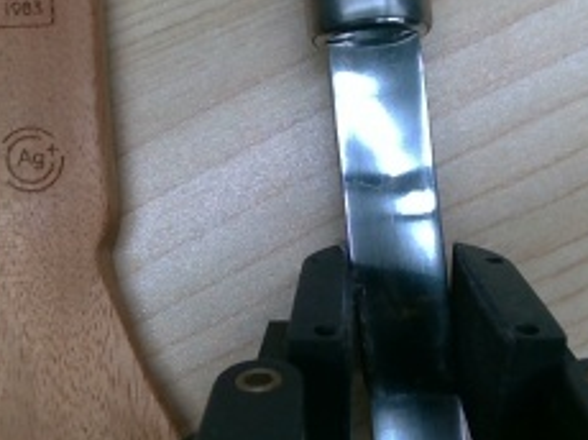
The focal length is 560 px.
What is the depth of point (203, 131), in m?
0.109
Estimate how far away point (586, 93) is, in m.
0.112
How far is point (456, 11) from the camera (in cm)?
11.1
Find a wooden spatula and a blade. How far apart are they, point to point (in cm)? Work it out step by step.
Wooden spatula: pixel (60, 395), depth ≈ 10.2 cm
Blade: pixel (377, 65), depth ≈ 8.5 cm
Difference across the image ≈ 8.0 cm
Depth difference = 10.2 − 8.5 = 1.7 cm
Straight-line distance = √(difference across the image² + depth difference²) = √(8.0² + 1.7²) = 8.2 cm
